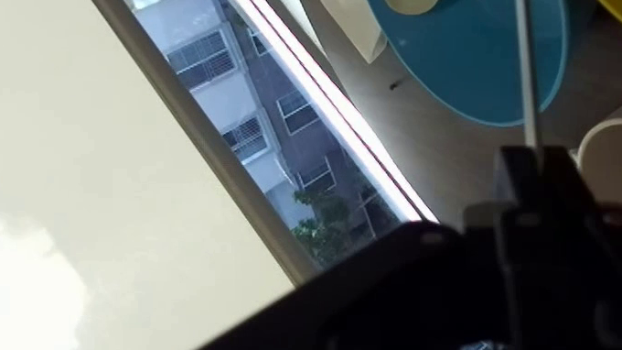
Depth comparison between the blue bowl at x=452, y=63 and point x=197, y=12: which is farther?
point x=197, y=12

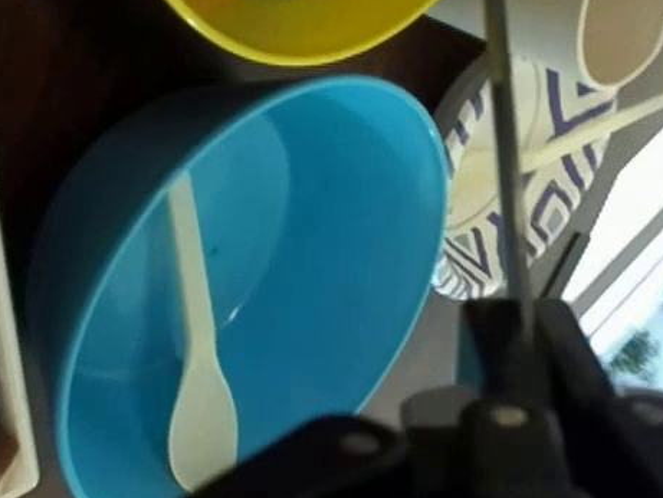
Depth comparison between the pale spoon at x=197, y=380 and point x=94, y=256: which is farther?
the pale spoon at x=197, y=380

